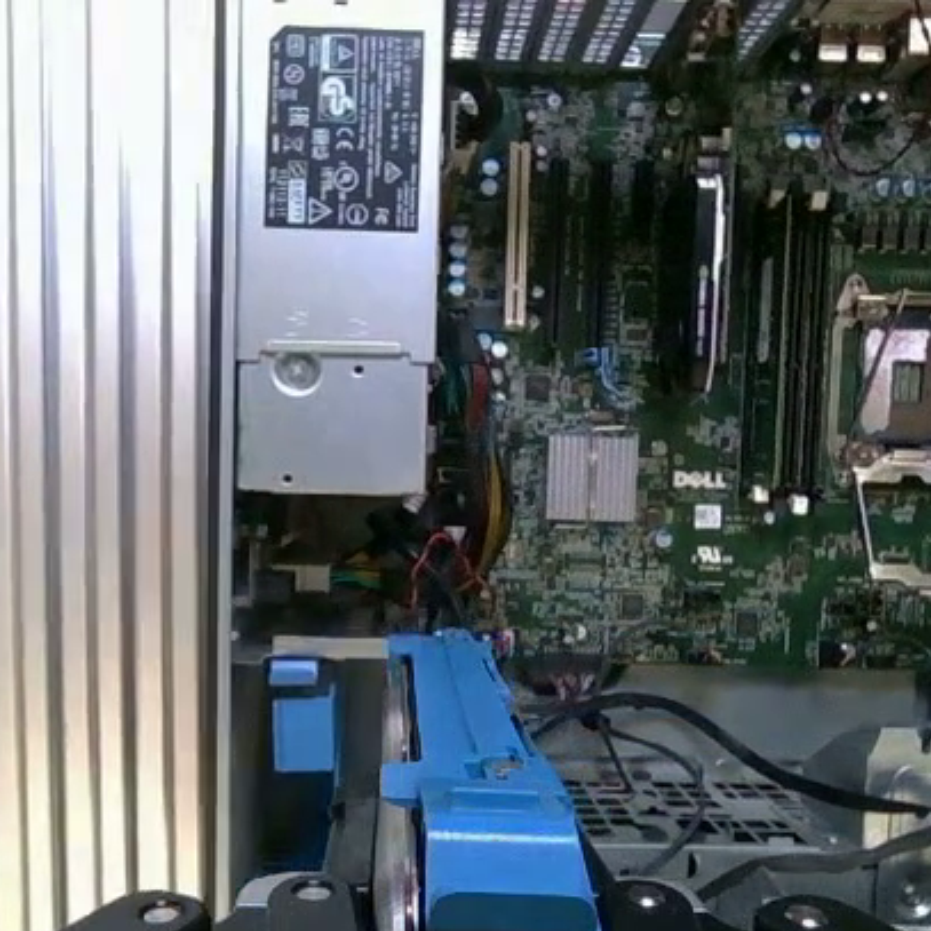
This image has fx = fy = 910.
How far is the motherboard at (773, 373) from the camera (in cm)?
44.8
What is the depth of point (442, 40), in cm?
29.8
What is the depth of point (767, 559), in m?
0.454
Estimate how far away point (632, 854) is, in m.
0.388
